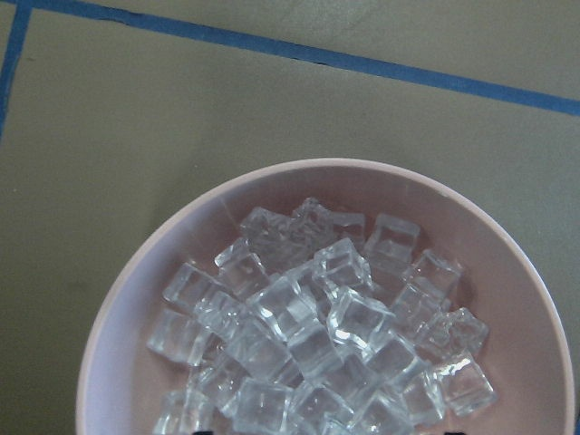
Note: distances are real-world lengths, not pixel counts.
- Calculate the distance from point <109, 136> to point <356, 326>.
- 18.9 cm.
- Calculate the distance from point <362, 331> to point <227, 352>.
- 6.8 cm.
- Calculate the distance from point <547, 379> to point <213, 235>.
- 16.5 cm.
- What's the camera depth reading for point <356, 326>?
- 21.0 cm.
